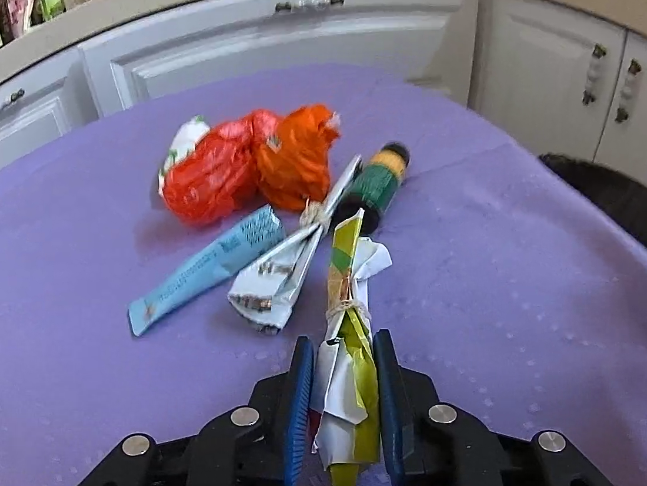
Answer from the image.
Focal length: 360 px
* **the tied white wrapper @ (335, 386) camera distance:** 3.8 in
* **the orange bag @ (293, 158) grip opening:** 1.5 in
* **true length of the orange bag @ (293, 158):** 2.3 in
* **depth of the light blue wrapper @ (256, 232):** 6.3 in
